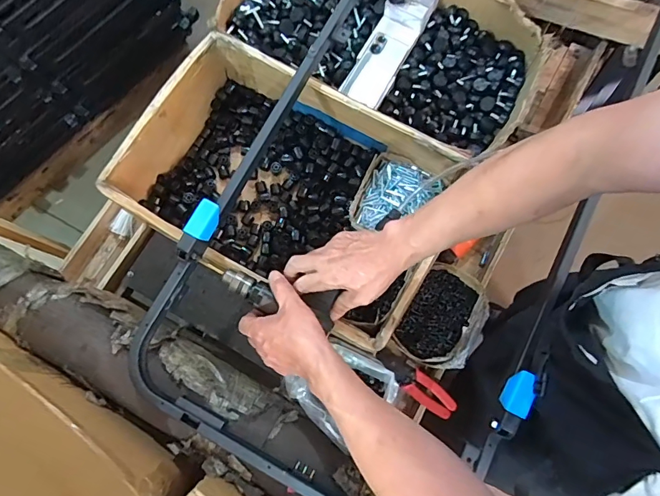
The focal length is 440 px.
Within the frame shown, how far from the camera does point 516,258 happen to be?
5.001 feet

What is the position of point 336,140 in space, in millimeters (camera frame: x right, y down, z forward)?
(13, -208, 848)

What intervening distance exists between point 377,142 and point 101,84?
1.157m

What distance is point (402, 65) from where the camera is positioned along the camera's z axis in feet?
2.825

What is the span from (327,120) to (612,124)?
0.525 metres

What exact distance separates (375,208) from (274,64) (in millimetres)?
306

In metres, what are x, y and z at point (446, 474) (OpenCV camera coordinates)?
(0.115, 0.223, 0.432)

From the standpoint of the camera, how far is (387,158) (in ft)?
2.656

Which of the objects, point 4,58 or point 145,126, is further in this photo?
point 4,58

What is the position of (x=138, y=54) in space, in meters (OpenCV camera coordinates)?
(-0.678, -0.685, 1.551)

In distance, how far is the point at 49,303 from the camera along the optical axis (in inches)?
25.45

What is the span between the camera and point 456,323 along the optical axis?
0.779 meters

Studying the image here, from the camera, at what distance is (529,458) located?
52.6cm

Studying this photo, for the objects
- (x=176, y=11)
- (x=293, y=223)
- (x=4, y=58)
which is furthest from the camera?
(x=176, y=11)

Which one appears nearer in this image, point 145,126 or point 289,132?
point 145,126

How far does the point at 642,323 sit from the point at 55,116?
1.657 m

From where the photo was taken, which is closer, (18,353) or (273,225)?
(18,353)

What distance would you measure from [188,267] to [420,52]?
621 millimetres

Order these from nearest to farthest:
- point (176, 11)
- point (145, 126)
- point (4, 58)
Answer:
point (145, 126)
point (4, 58)
point (176, 11)

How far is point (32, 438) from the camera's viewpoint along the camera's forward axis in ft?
1.469

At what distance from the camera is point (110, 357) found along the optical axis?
2.026 ft

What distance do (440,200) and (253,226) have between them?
429 millimetres

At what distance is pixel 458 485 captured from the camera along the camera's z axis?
0.419m
